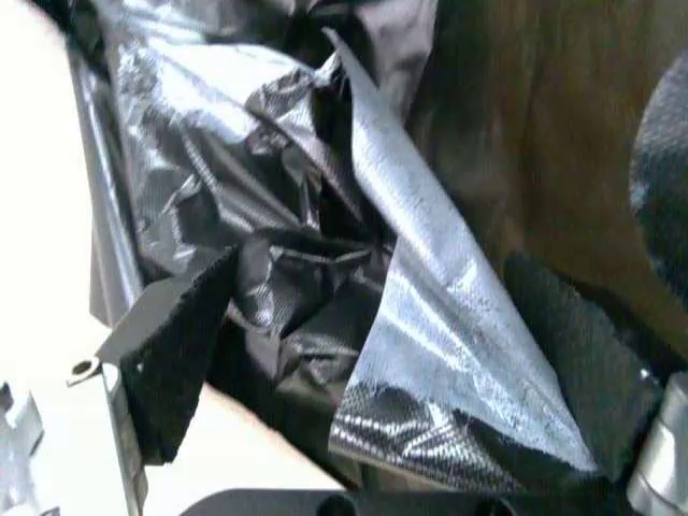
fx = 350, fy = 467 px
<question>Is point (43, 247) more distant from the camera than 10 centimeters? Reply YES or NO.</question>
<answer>YES.</answer>
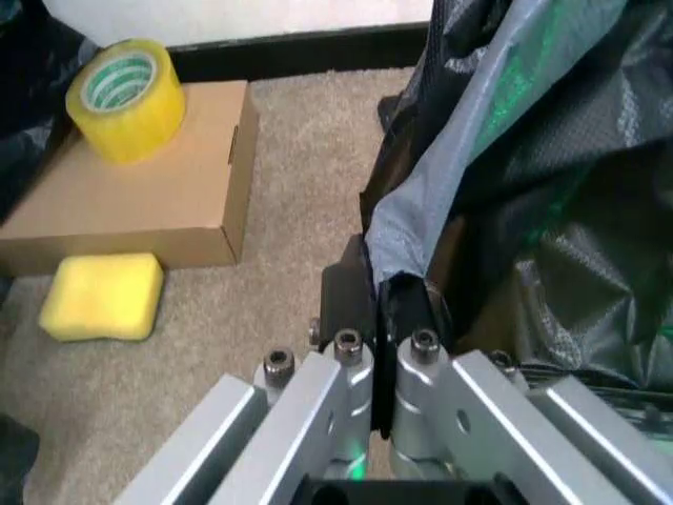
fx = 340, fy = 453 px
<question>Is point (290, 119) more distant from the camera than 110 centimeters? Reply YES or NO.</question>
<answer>NO.</answer>
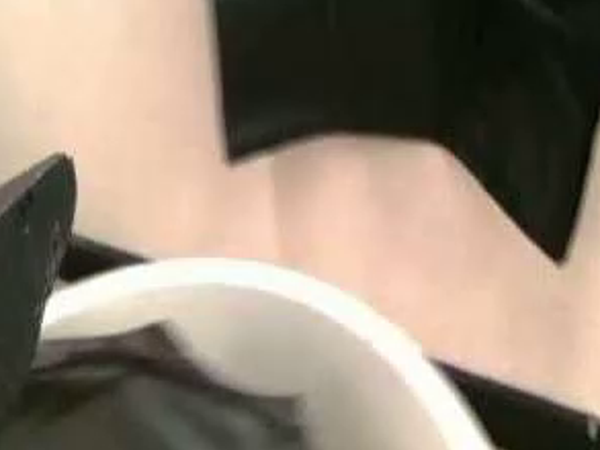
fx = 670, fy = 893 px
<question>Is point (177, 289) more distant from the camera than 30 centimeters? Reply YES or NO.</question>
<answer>YES.</answer>
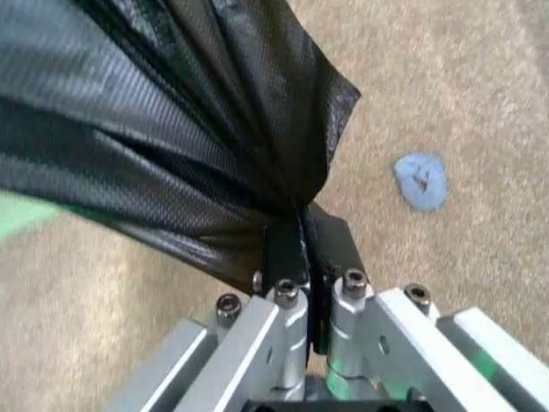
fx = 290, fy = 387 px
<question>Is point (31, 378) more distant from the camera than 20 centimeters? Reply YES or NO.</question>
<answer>YES.</answer>
